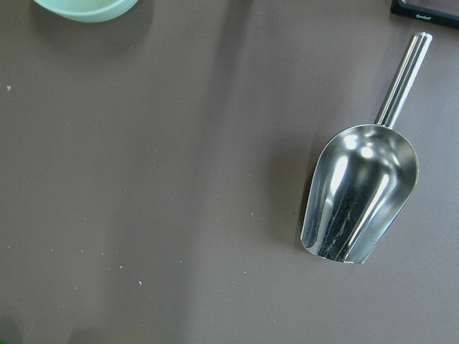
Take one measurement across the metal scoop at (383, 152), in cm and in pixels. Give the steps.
True size ≈ 7.9 cm
Edges: (348, 129), (417, 174)
Size in pixels = sqrt((417 - 348)^2 + (174 - 129)^2) = 82 px
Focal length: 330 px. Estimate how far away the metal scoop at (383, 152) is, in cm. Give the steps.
Distance = focal length * true size / size in pixels = 330 * 7.9 / 82 = 31.8 cm
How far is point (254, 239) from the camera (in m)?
0.359
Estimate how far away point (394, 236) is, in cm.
35.9
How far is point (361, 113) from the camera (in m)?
0.361
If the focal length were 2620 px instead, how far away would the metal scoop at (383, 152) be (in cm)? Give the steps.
Distance = focal length * true size / size in pixels = 2620 * 7.9 / 82 = 252.4 cm
